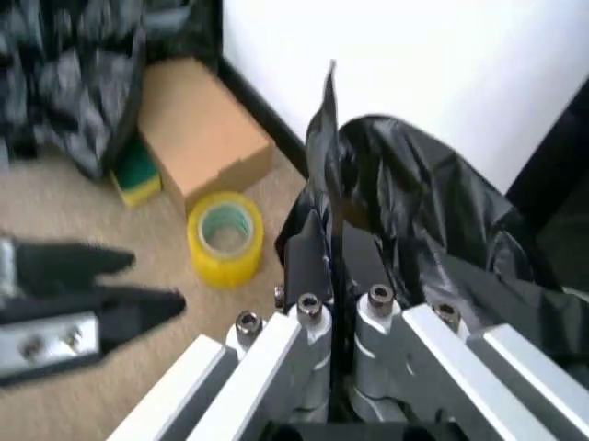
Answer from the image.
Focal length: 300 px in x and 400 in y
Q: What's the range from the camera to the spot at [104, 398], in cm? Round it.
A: ~36 cm.
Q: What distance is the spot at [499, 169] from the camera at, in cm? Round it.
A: ~35 cm.
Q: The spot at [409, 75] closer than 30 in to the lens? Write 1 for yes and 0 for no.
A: 1
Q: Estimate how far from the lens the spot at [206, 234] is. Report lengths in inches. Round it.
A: ~19 in.
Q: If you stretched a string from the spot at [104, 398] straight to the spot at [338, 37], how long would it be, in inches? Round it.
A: ~19 in.
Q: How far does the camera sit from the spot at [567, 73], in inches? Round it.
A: ~11 in.
